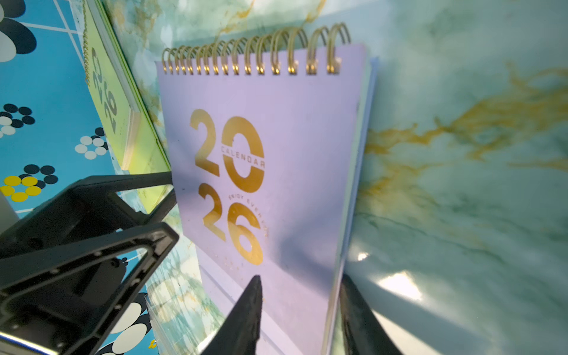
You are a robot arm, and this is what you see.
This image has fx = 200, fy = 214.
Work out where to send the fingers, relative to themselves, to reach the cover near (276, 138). left 0.9 cm, then up 6.2 cm, then forward 2.0 cm
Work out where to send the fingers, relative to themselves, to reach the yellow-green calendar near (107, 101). left 24.3 cm, then up 5.2 cm, then forward 20.1 cm
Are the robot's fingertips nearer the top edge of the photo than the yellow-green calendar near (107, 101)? no
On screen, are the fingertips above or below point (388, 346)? above
